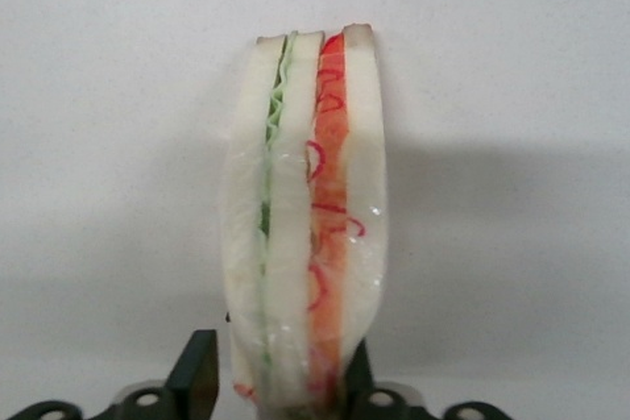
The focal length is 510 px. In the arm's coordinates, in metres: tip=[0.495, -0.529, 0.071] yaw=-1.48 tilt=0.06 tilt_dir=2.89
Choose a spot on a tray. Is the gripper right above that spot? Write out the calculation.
Tray: pixel (52, 133)
Spot straight below the gripper: (280, 356)
Error right in the picture ≈ -0.101 m
Error up in the picture ≈ 0.065 m
Picture right, in the arm's axes = (cos(yaw), sin(yaw)) = (cos(-1.48), sin(-1.48)) = (0.091, -0.996)
Picture up, in the arm's axes = (-sin(yaw), cos(yaw)) = (0.996, 0.091)
Move = error right × picture right + error up × picture up = -0.101 × (0.091, -0.996) + 0.065 × (0.996, 0.091) = (0.056, 0.107) m
New position = tip + move = (0.495, -0.529) + (0.056, 0.107) = (0.551, -0.422) m
Length of the move = √(0.056² + 0.107²) = 0.121 m
Lined up (within 0.02 m)? 0.121 ≥ 0.02, so no
